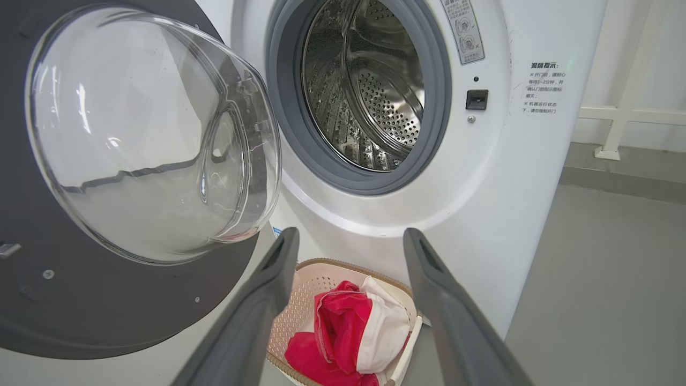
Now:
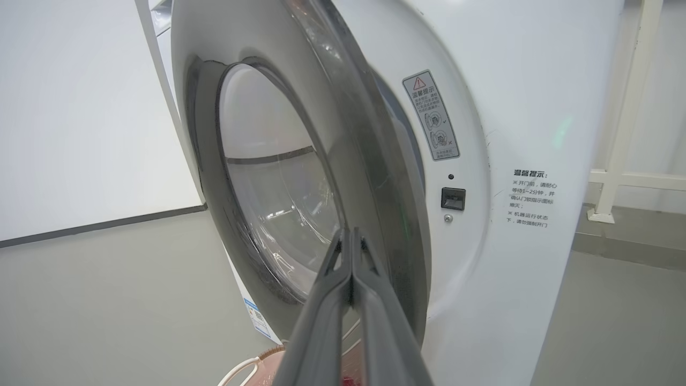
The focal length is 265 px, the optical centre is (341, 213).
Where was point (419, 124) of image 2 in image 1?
[450, 30]
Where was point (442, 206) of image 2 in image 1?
[467, 107]
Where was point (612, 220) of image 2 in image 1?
[618, 156]
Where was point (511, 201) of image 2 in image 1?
[527, 93]
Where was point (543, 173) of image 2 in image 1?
[555, 64]
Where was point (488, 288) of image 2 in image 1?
[502, 176]
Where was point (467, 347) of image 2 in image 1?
[480, 234]
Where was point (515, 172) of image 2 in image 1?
[532, 65]
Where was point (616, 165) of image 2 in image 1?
[627, 101]
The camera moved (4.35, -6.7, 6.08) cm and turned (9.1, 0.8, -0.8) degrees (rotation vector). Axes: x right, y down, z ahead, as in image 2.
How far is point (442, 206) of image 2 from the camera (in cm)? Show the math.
Same point in image 1: (467, 107)
Lens distortion: small
Without the rotation = (467, 107) rotated by (-9.1, -0.8, 0.8) degrees = (458, 155)
Shift in y = 155 - 206 = -51 px
Pixels from centre = 155 - 213 = -58 px
Depth = (focal length * move down - pixels from centre * move ahead) / shift = (265 * (-6.7) - (-58) * 6.08) / (-51) = (-1775.5 - (-352.64)) / (-51) = -1422.86 / (-51) = 27.9 cm
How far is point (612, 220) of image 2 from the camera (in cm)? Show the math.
Same point in image 1: (618, 156)
Lens distortion: too large to triangulate
Depth ≈ 90.8 cm
